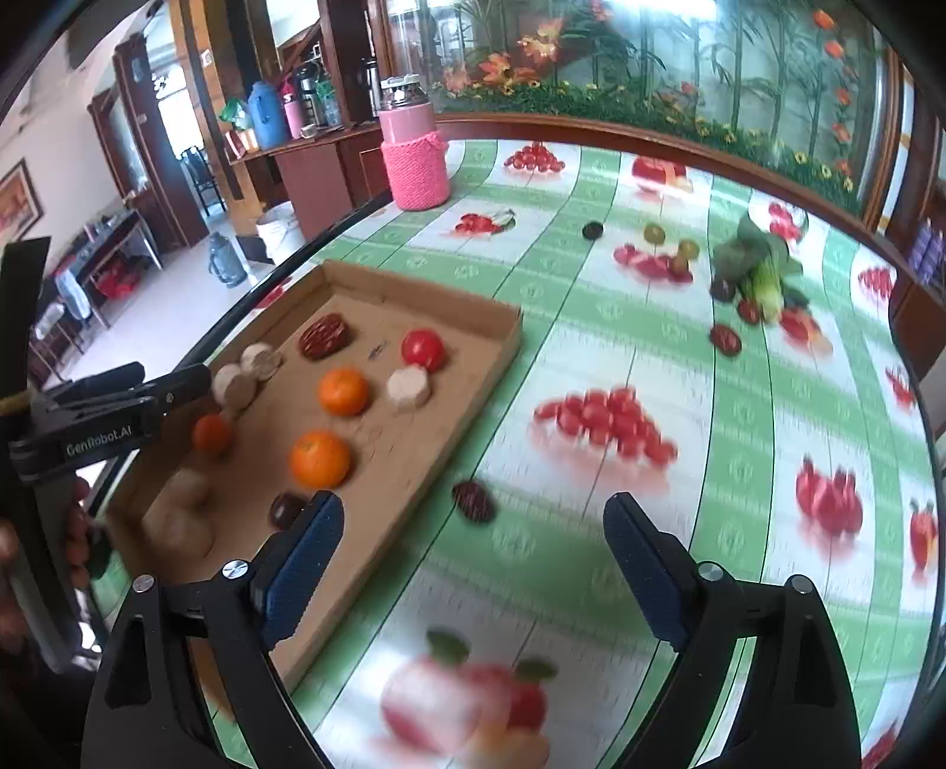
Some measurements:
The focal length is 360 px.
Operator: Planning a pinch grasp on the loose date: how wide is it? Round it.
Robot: ~2 cm
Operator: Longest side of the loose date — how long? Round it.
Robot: ~3 cm
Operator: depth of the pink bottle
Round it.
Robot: ~37 cm
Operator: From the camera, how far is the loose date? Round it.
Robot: ~18 cm
